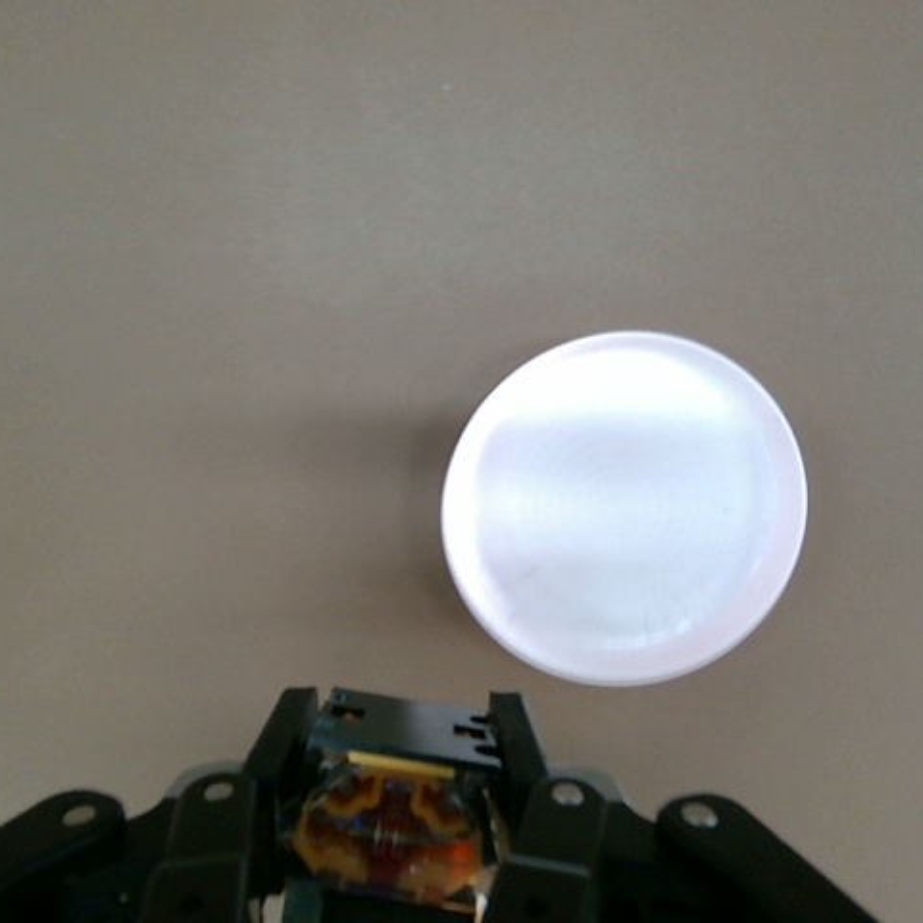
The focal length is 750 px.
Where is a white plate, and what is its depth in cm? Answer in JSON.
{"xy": [627, 495], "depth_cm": 39.4}
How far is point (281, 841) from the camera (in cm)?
12.6
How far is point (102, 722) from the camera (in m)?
0.43
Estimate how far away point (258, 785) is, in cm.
12.0
